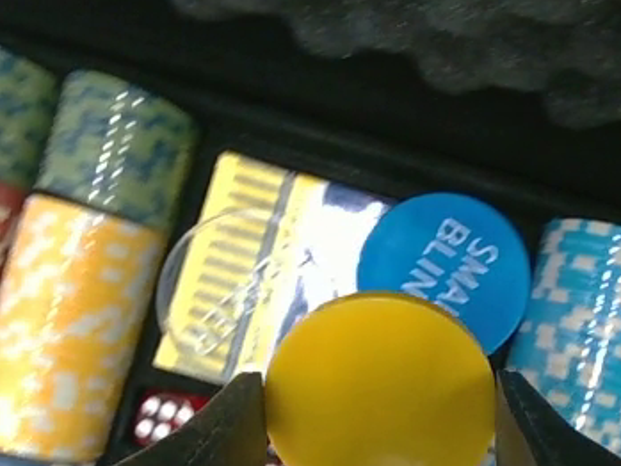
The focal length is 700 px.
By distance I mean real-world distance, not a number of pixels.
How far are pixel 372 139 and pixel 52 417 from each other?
0.114m

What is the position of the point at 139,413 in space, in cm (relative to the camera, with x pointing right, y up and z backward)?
(-4.9, -5.3, -20.8)

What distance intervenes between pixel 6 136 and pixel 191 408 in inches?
3.62

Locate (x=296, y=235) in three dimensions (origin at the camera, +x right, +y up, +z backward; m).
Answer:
(-0.004, -0.001, -0.207)

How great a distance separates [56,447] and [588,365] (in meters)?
0.143

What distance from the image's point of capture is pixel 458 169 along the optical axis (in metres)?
0.190

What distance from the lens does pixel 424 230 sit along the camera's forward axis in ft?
0.644

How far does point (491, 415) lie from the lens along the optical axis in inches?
5.29

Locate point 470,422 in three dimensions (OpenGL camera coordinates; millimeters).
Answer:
(32, -38, -135)

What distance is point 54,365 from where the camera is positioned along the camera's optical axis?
193mm

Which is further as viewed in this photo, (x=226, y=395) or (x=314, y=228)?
(x=314, y=228)

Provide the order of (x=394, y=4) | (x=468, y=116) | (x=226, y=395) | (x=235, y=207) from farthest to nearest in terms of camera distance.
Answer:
(x=235, y=207) → (x=468, y=116) → (x=394, y=4) → (x=226, y=395)

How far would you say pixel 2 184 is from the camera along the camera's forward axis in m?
0.212

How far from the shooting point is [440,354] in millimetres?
135

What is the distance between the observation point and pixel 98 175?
19.8 cm

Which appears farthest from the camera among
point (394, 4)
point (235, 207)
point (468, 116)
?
point (235, 207)

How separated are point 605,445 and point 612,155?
78 mm

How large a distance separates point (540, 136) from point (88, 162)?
0.122 m

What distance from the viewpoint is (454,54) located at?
18.1 cm

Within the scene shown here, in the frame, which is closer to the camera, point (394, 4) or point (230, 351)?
point (394, 4)

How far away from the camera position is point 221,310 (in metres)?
0.207

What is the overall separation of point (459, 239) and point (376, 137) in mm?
36

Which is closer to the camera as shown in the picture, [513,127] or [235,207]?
[513,127]
